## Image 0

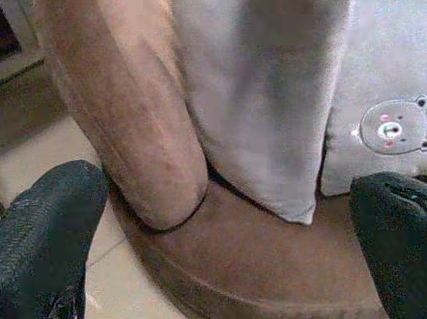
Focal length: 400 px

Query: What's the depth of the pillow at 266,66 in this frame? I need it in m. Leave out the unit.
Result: 0.456
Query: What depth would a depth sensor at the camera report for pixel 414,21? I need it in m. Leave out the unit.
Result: 0.495
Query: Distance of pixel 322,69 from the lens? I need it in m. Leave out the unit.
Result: 0.444
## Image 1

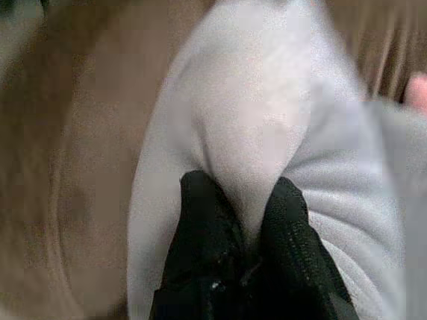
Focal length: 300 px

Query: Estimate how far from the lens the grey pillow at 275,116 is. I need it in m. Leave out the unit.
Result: 0.082
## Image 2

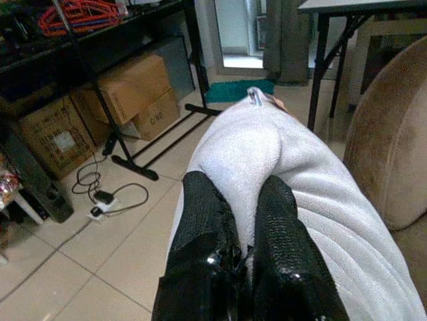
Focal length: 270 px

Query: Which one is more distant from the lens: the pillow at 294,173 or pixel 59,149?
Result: pixel 59,149
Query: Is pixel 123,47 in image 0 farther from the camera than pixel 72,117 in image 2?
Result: No.
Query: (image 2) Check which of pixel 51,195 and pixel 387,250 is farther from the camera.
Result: pixel 51,195
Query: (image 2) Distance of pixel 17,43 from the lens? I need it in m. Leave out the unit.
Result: 1.111
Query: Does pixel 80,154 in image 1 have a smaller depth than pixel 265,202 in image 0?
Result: Yes.
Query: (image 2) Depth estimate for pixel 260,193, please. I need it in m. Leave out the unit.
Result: 0.074
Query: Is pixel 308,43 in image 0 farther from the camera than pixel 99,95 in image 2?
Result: No.
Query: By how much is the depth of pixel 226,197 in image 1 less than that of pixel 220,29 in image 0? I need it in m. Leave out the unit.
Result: 0.395
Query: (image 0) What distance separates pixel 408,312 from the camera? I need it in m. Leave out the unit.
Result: 0.080
